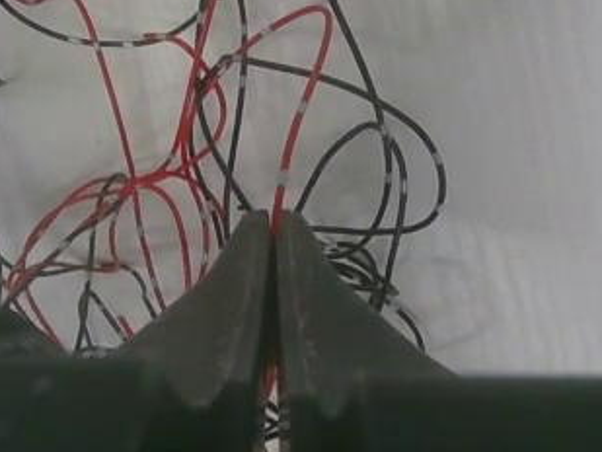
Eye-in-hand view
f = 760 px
How far into the scene is point (x=182, y=112), counting from the camera? (Unit: centimetres)
approx. 21 cm
I'd like to know the distance between point (x=279, y=240) and point (x=182, y=112). (Unit: centimetres)
approx. 10 cm
Which is more close to camera, point (x=542, y=145) or point (x=279, y=240)?
point (x=279, y=240)
Please report the distance between the lens and point (x=421, y=308). (Unit: centimetres)
approx. 21 cm
Not the pixel distance, the real one: how far is point (x=530, y=53) from point (x=338, y=34)? (Unit: centimetres)
approx. 5 cm
Find the distance between point (x=431, y=256) and the camera. (Unit: centimetres)
approx. 21 cm
What depth does the camera see point (x=338, y=34) at? (Unit: centimetres)
approx. 19 cm
